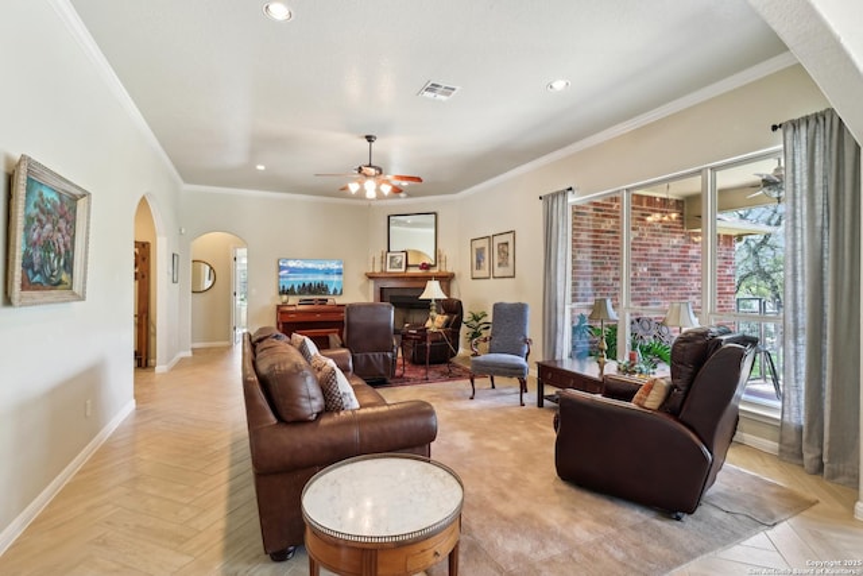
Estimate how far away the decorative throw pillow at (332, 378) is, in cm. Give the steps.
Edges: (318, 352), (338, 411)
Physical size ≈ 32.9 cm
Apparent size = √((338 - 318)² + (411 - 352)²) = 62 px
Focal length ≈ 410 px
Distance = focal length × physical size / apparent size = 410 × 32.9 / 62 = 217.6 cm
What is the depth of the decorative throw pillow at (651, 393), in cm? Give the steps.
Edges: (661, 377), (643, 409)
Physical size ≈ 20.7 cm
Apparent size = √((661 - 643)² + (409 - 377)²) = 37 px
Distance = focal length × physical size / apparent size = 410 × 20.7 / 37 = 229.4 cm
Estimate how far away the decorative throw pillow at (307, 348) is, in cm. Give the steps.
Edges: (298, 335), (314, 356)
Physical size ≈ 20.4 cm
Apparent size = √((314 - 298)² + (356 - 335)²) = 26 px
Distance = focal length × physical size / apparent size = 410 × 20.4 / 26 = 321.7 cm
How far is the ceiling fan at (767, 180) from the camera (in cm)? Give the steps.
Edges: (779, 158), (779, 202)
Physical size ≈ 34.5 cm
Apparent size = 202 - 158 = 44 px
Distance = focal length × physical size / apparent size = 410 × 34.5 / 44 = 321.5 cm
